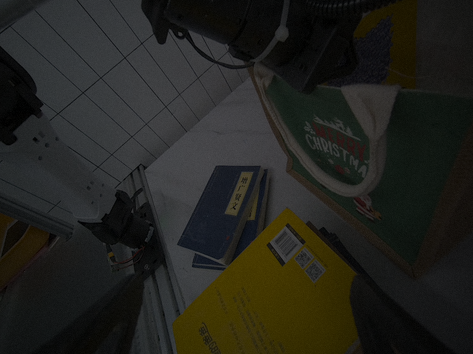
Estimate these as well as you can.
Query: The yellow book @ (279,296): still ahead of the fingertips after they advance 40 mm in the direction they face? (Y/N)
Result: Y
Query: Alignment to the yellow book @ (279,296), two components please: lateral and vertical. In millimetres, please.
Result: 35 mm to the right; 135 mm down
